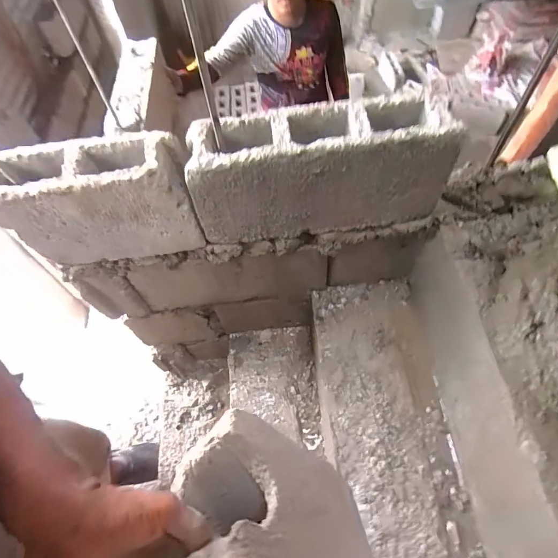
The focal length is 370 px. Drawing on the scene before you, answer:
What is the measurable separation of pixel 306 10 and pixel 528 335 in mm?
1478

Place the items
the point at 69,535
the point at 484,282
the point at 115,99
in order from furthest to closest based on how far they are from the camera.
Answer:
1. the point at 115,99
2. the point at 484,282
3. the point at 69,535

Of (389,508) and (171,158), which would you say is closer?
(171,158)

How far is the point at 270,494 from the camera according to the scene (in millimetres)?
353

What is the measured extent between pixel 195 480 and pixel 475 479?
530mm

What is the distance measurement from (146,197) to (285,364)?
615mm

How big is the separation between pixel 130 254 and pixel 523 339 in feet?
2.096

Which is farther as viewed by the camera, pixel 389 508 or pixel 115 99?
pixel 115 99

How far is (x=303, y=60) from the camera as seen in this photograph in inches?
62.68

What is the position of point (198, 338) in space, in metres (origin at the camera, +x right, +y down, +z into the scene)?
(-0.223, 0.164, 1.045)

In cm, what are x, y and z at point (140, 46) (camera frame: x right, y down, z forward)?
(-40.2, -67.4, 104.0)

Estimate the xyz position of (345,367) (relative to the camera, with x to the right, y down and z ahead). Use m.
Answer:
(0.138, 0.180, 0.778)

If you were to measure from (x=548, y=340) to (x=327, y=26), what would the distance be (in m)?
1.501

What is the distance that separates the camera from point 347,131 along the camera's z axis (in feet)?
1.692

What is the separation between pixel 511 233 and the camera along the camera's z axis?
66.3 centimetres

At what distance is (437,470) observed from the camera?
680 millimetres

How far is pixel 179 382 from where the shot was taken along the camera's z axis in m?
1.185

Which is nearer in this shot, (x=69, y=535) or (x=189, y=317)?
(x=69, y=535)

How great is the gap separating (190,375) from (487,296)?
887mm

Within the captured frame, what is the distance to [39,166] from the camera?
0.551 meters

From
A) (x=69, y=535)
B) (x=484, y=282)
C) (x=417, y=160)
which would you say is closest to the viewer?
(x=69, y=535)

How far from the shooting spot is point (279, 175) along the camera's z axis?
528mm

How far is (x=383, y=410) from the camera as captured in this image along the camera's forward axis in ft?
2.405
